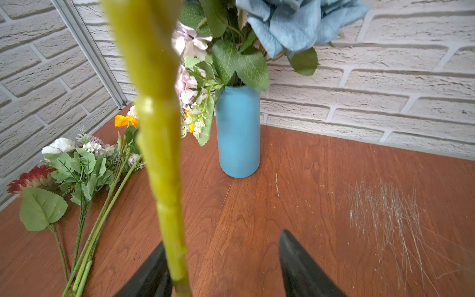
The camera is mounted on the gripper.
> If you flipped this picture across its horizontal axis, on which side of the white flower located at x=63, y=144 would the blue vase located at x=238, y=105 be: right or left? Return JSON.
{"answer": "right"}
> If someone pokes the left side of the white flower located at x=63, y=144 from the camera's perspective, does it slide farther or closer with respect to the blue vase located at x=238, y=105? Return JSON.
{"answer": "closer"}
